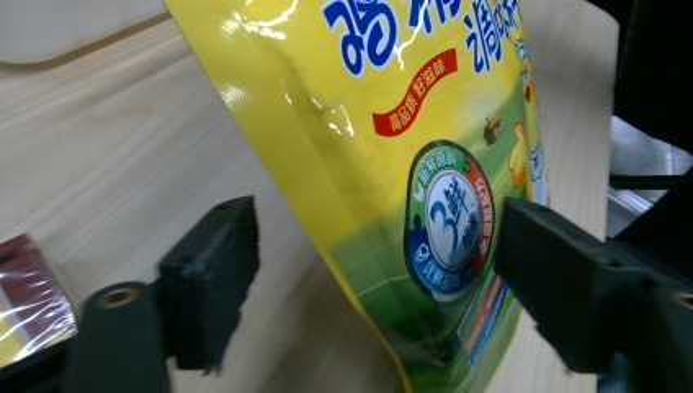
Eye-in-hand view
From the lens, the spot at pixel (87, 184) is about 14.0 centimeters away.
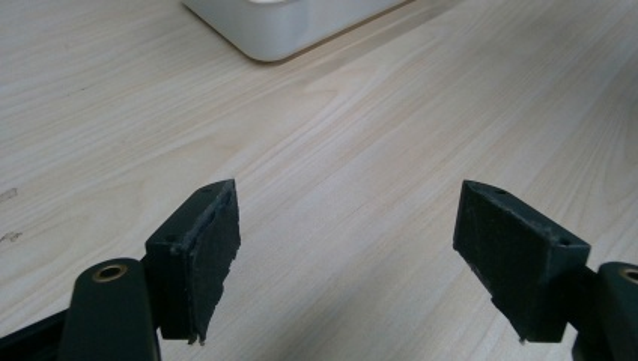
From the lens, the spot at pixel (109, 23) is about 25.3 centimeters away.
